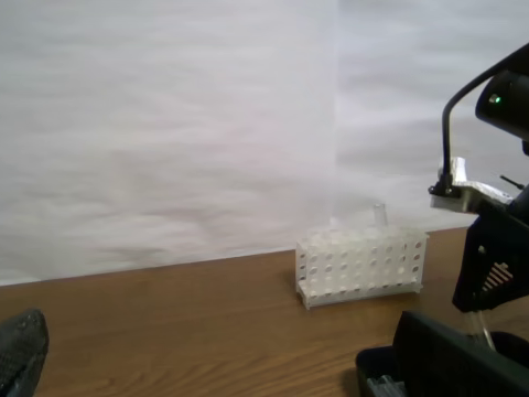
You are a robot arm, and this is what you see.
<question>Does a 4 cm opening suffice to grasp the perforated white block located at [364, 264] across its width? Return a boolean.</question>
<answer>False</answer>
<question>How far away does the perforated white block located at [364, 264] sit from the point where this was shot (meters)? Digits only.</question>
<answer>0.509</answer>
